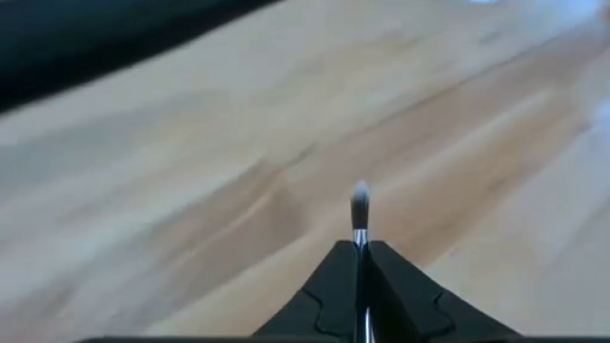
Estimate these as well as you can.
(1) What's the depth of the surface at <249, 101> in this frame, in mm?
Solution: about 199 millimeters
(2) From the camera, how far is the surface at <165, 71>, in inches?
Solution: about 7.6 inches
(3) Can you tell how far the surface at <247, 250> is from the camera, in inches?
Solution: about 6.4 inches
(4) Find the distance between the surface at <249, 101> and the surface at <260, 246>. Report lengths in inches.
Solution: about 3.0 inches
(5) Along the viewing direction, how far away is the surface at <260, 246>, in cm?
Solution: about 16.4 centimeters
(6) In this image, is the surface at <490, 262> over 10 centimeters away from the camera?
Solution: yes
